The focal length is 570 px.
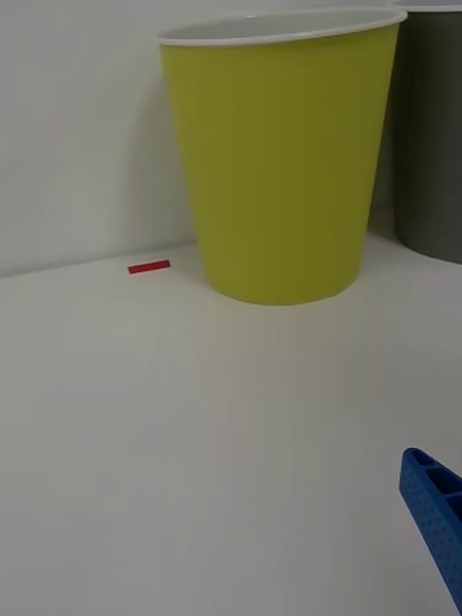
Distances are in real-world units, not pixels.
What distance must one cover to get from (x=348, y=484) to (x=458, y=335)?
190 millimetres

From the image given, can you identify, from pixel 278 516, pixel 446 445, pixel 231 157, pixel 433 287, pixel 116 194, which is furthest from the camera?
pixel 116 194

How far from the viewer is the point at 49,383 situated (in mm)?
443

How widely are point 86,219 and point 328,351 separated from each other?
31.3 cm

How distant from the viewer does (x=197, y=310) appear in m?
0.53

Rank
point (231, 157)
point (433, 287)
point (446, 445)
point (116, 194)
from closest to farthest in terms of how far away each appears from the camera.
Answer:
point (446, 445) → point (231, 157) → point (433, 287) → point (116, 194)

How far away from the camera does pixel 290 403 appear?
40.6 centimetres

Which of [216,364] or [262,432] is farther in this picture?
[216,364]

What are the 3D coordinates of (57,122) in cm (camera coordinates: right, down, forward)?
(-17.3, -18.4, 55.4)

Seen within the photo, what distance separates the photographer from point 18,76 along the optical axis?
0.53 m

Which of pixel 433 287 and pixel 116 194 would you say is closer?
pixel 433 287

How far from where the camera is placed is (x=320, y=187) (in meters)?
0.46

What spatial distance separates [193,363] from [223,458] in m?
0.11

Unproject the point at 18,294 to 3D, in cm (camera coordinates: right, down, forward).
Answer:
(-22.2, -1.3, 58.1)

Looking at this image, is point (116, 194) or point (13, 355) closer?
point (13, 355)

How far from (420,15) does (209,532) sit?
438mm

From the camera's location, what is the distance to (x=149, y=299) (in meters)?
0.55

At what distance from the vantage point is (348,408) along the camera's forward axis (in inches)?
15.74

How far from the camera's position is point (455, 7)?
0.47 metres

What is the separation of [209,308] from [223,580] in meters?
0.28

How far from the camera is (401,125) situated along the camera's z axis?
0.56 m

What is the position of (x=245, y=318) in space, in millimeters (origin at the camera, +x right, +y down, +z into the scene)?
(12, 9, 509)

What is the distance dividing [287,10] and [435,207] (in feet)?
0.79
